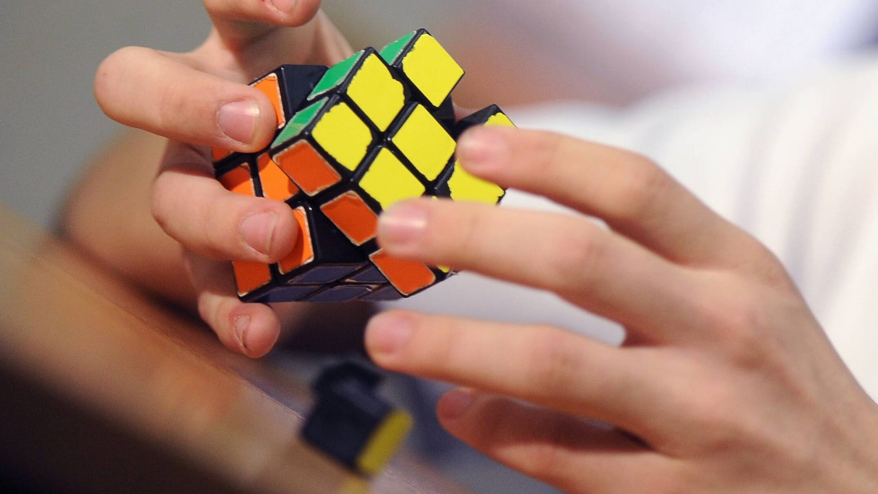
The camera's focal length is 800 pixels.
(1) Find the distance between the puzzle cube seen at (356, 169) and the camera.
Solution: 196mm
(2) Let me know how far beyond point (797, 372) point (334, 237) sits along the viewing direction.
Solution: 28mm
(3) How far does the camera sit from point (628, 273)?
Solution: 164mm
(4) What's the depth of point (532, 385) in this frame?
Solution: 164mm
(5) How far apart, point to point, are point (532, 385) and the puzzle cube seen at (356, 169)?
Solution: 70mm
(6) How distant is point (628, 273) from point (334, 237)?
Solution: 80mm
